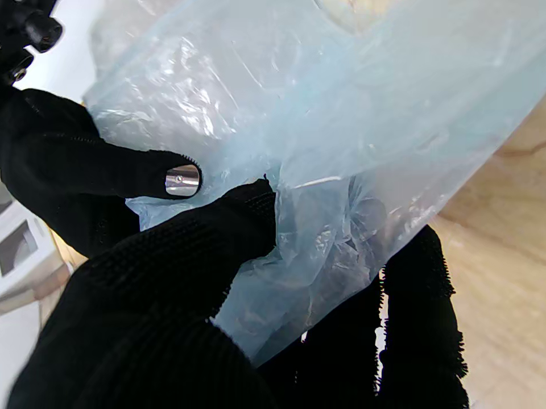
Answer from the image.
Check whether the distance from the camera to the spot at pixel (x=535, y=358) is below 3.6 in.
No.

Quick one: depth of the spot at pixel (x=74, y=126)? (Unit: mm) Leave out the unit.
160

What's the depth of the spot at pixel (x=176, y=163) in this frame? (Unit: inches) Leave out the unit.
5.6

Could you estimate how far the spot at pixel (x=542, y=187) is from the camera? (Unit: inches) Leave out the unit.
5.2

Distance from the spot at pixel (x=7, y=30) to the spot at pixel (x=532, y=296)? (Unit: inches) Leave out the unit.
11.9

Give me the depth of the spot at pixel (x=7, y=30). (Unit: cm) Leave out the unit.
14.0

